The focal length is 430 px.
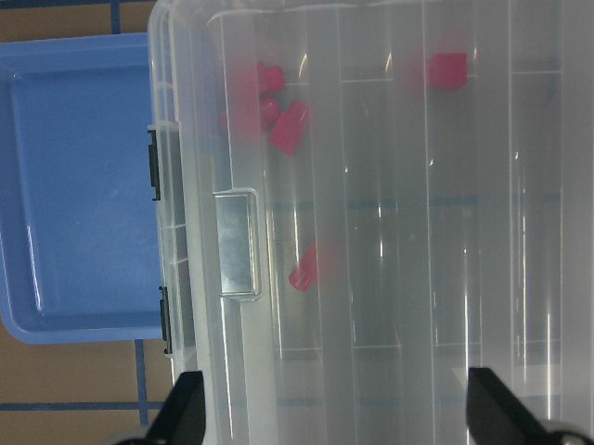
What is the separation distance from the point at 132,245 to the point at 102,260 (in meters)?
0.04

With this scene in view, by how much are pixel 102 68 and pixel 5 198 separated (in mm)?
175

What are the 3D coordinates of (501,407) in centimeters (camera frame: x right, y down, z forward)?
(5.3, 5.0, 11.7)

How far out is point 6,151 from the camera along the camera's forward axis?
46.6cm

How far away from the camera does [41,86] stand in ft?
1.53

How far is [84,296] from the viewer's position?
49.8cm

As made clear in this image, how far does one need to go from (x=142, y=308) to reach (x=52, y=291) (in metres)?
0.10

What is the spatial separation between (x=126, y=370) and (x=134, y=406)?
0.144 feet

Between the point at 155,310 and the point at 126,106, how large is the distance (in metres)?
0.23

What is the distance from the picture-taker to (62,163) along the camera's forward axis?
47.8 centimetres

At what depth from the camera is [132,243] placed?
1.602 ft

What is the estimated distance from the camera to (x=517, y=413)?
113mm

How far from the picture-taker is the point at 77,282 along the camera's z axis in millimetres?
496

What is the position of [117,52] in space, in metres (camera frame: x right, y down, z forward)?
(-0.195, -0.177, 0.452)

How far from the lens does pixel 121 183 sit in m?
0.48

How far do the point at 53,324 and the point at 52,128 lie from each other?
8.59 inches

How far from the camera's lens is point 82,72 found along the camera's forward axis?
46.4 centimetres

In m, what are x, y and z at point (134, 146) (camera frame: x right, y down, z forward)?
(-0.186, -0.081, 0.474)
